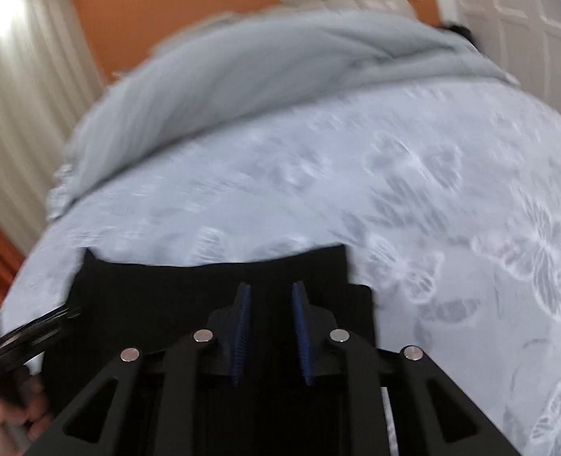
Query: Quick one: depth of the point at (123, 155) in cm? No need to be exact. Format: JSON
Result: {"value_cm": 59}
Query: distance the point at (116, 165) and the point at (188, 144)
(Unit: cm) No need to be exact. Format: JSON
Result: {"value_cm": 25}
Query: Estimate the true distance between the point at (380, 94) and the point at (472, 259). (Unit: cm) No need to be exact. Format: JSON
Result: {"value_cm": 49}
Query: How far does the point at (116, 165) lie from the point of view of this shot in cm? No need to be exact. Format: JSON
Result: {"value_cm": 60}
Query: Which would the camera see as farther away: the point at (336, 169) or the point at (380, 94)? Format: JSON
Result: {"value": "point at (380, 94)"}
